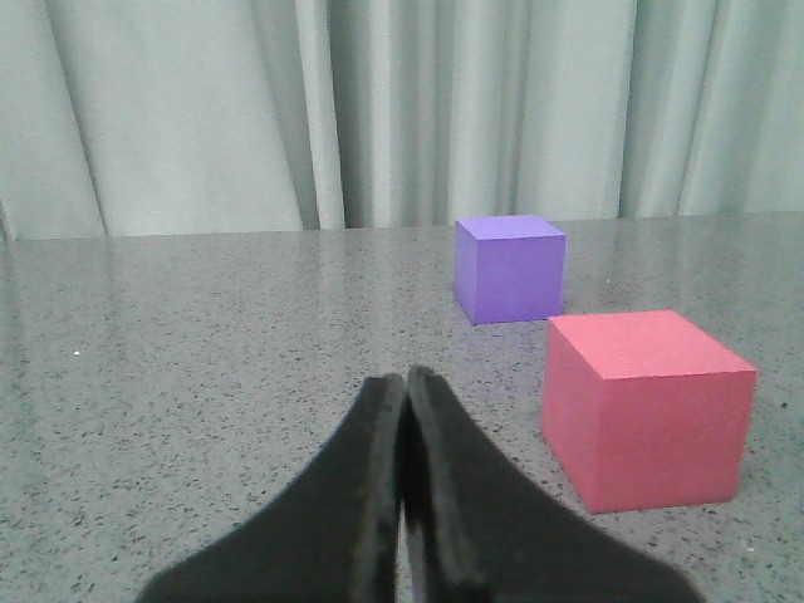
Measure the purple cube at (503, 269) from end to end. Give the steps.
Real span ≈ 7.7 cm
Edge pixels: (455, 269), (563, 269)
Span in the image = 563 - 455 = 108 px
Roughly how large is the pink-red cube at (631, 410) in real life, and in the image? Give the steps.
Real span ≈ 8.7 cm
Edge pixels: (541, 416), (751, 404)
Span in the image = √((751 - 541)² + (416 - 404)²) = 210 px
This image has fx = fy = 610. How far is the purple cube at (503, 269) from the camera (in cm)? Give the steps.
Distance = focal length · real span / span in the image = 610 · 7.7 / 108 = 43.5 cm
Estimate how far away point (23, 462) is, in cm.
27.6
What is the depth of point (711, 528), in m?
0.232
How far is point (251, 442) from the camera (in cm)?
28.7
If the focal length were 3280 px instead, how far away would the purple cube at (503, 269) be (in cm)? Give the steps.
Distance = focal length · real span / span in the image = 3280 · 7.7 / 108 = 233.9 cm
